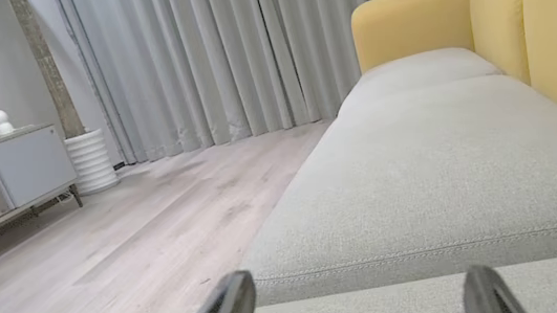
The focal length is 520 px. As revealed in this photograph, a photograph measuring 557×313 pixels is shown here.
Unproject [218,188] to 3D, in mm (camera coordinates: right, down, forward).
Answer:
(-292, 167, 2641)

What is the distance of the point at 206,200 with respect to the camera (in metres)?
2.498

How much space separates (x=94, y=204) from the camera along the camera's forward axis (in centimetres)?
314.6

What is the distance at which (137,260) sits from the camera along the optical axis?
6.320 feet

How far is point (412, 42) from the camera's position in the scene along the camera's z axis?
274.6 centimetres

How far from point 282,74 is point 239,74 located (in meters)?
0.312

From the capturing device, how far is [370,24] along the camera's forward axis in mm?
2813

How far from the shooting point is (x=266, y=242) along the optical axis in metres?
0.685

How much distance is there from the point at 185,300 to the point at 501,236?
1.086 metres

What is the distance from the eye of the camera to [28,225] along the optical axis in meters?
3.125

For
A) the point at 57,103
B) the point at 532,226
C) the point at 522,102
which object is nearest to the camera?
the point at 532,226

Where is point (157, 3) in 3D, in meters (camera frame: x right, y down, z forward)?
(-0.810, -1.031, 3.930)

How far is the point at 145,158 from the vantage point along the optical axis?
4243 millimetres

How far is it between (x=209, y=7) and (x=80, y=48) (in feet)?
3.359

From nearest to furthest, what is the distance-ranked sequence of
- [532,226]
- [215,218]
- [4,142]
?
[532,226], [215,218], [4,142]

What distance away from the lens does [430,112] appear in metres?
1.089

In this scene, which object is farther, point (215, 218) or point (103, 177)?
point (103, 177)

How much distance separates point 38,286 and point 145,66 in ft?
7.775

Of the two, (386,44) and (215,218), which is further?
(386,44)

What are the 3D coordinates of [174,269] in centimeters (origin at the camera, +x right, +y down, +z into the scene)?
(-33.6, 36.9, 170.3)

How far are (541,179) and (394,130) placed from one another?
1.452ft

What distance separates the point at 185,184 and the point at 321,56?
142.2 cm
